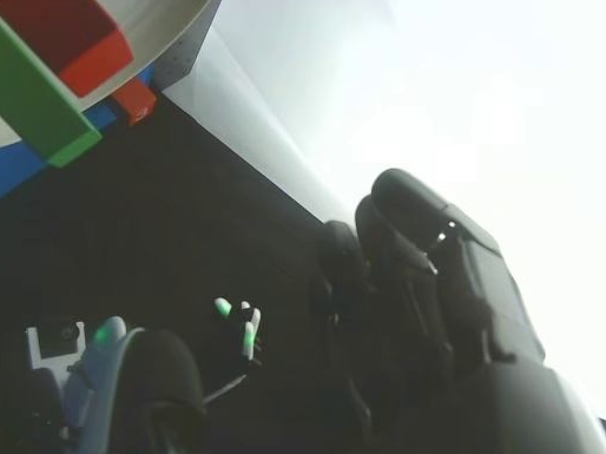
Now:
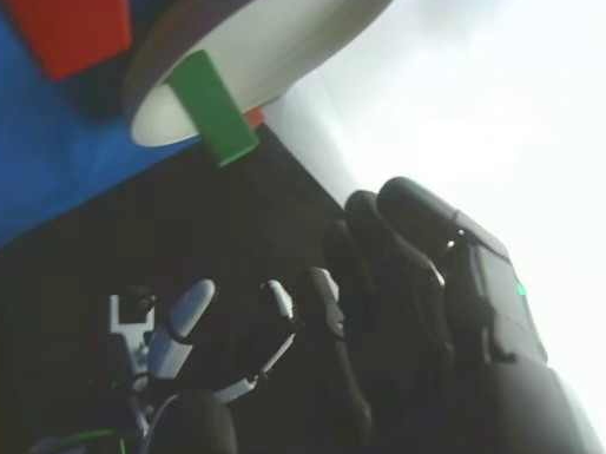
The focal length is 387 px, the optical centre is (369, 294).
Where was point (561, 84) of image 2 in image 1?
[491, 14]
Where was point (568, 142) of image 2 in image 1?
[510, 83]
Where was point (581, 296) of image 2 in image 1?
[547, 257]
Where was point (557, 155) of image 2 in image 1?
[499, 100]
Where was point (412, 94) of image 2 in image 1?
[329, 49]
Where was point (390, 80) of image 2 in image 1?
[303, 35]
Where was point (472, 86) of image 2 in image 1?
[392, 30]
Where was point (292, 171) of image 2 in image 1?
[218, 154]
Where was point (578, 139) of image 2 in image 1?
[520, 79]
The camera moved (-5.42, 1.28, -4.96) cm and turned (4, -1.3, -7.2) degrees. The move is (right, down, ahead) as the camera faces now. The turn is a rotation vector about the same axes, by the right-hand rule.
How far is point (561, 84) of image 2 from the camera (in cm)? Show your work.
Match in image 1: (491, 14)
Lens distortion: small
Without the rotation = (491, 14) rotated by (-4, 1.3, 7.2) degrees = (526, 68)
Disparity in x = 526 - 561 = -35 px
Pixels from centre = 526 - 369 = 157 px
Depth = (focal length × move right - pixels from centre × move ahead) / disparity = (387 × (-5.42) - 157 × (-4.96)) / (-35) = (-2097.54 - (-778.72)) / (-35) = -1318.82 / (-35) = 37.7 cm
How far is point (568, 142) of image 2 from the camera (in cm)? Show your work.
Match in image 1: (510, 83)
Lens distortion: small
Without the rotation = (510, 83) rotated by (-4, 1.3, 7.2) degrees = (538, 134)
Disparity in x = 538 - 568 = -30 px
Pixels from centre = 538 - 369 = 169 px
Depth = (focal length × move right - pixels from centre × move ahead) / disparity = (387 × (-5.42) - 169 × (-4.96)) / (-30) = (-2097.54 - (-838.24)) / (-30) = -1259.3 / (-30) = 42.0 cm
